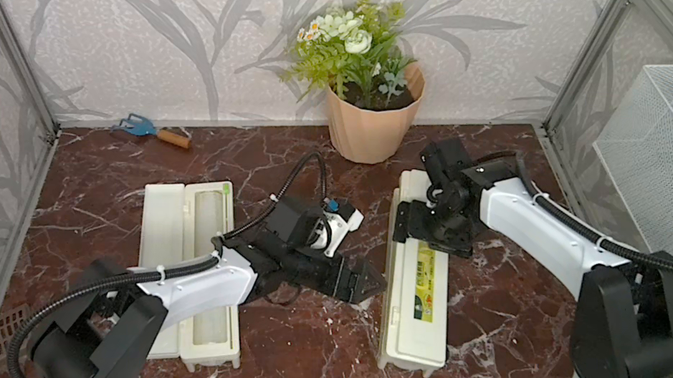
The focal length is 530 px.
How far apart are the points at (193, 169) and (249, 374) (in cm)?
46.1
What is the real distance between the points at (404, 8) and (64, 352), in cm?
85.9
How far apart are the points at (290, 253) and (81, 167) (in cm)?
61.8
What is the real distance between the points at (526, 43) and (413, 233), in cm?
56.0
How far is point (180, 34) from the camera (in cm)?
108.7
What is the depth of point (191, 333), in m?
0.835
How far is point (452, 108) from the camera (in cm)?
125.2
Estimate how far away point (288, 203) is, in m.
0.720
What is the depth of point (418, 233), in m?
0.830
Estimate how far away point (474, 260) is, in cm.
100.5
